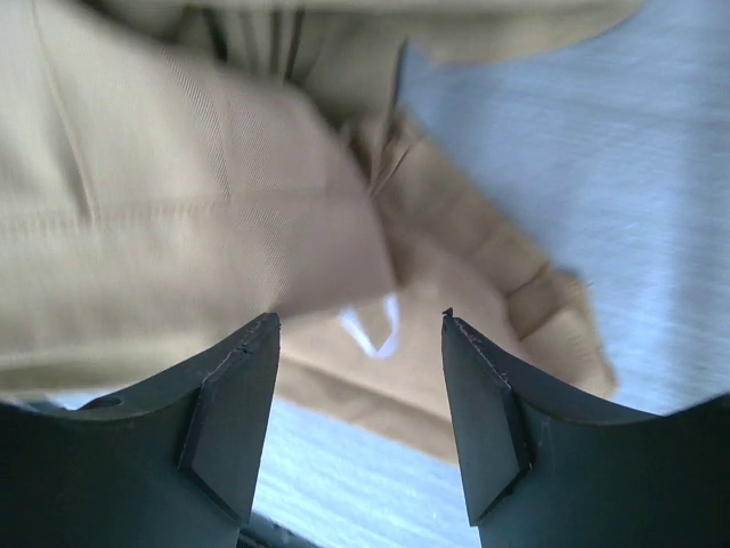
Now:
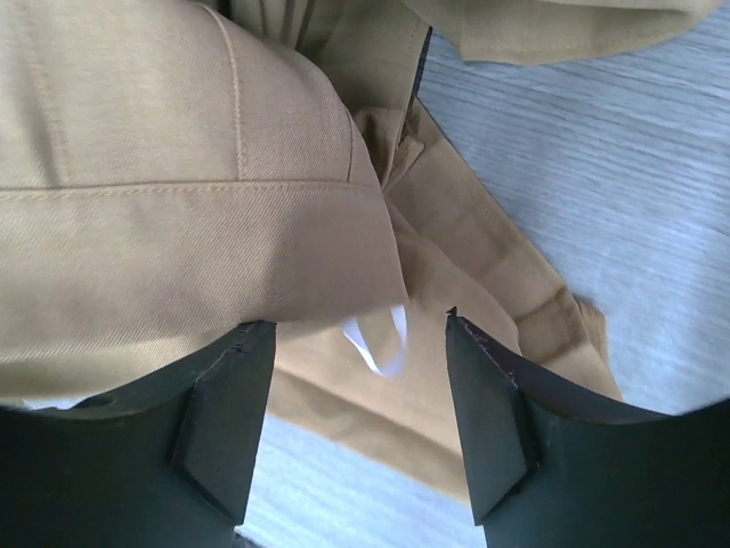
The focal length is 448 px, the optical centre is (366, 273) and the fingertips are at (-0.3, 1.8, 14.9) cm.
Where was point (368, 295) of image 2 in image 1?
[360, 289]
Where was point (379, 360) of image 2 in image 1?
[377, 345]
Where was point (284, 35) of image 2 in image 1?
[273, 64]
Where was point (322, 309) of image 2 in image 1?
[317, 305]
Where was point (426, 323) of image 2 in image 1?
[416, 309]
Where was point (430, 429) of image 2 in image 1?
[438, 406]
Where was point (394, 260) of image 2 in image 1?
[382, 256]
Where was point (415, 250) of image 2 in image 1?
[406, 242]
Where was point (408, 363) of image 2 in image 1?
[403, 346]
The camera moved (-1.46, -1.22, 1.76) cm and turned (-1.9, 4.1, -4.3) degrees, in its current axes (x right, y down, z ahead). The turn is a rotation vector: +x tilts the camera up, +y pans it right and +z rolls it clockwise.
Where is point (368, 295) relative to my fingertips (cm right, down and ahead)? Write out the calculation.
Match in image 1: (360, 289)
Lens distortion: small
With the camera's turn undone = (360, 289) rotated by (1.9, -4.1, 4.3) degrees = (327, 272)
Disparity in x = 327 - 368 = -41 px
Pixels from centre = 327 - 366 = -39 px
Depth = (focal length · move right - pixels from centre · move ahead) / disparity = (448 · (-1.46) - (-39) · 1.76) / (-41) = (-654.08 - (-68.64)) / (-41) = -585.44 / (-41) = 14.3 cm
Right of the camera = (x - centre x) · depth / focal length = (368 - 366) · 14.3 / 448 = 0.1 cm
Down from the camera = (y - centre y) · depth / focal length = (295 - 273) · 14.3 / 448 = 0.7 cm
Offset = (right, down, depth) - fingertips = (0.1, 0.7, 14.3) - (-0.3, 1.8, 14.9) = (0.4, -1.1, -0.6) cm
Between the fingers? maybe
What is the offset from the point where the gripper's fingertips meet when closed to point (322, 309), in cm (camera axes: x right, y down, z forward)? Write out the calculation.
Match in image 1: (317, 305)
Lens distortion: small
With the camera's turn undone = (317, 305) rotated by (1.9, -4.1, 4.3) degrees = (283, 285)
Disparity in x = 283 - 322 = -39 px
Pixels from centre = 283 - 366 = -83 px
Depth = (focal length · move right - pixels from centre · move ahead) / disparity = (448 · (-1.46) - (-83) · 1.76) / (-39) = (-654.08 - (-146.08)) / (-39) = -508 / (-39) = 13.0 cm
Right of the camera = (x - centre x) · depth / focal length = (322 - 366) · 13.0 / 448 = -1.3 cm
Down from the camera = (y - centre y) · depth / focal length = (309 - 273) · 13.0 / 448 = 1.0 cm
Offset = (right, down, depth) - fingertips = (-1.3, 1.0, 13.0) - (-0.3, 1.8, 14.9) = (-1.0, -0.8, -1.9) cm
Between the fingers? no
